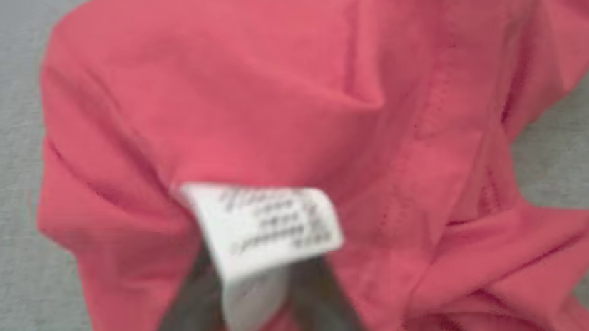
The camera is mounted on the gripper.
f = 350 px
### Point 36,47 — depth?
~8.1 in

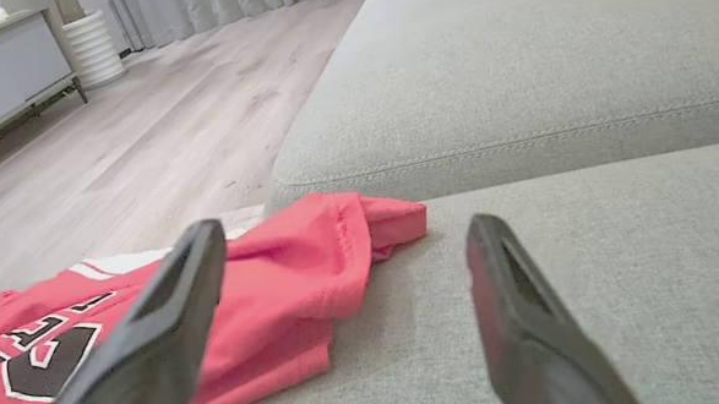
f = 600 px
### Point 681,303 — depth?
~10.0 in

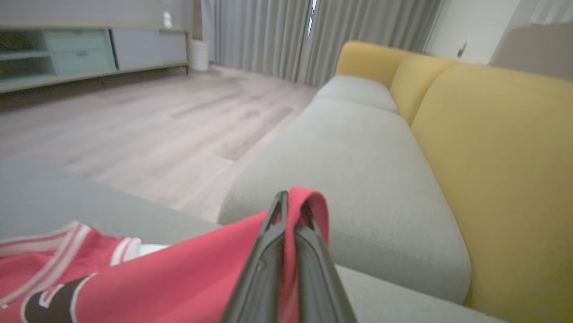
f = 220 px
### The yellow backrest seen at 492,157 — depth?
~20.7 in

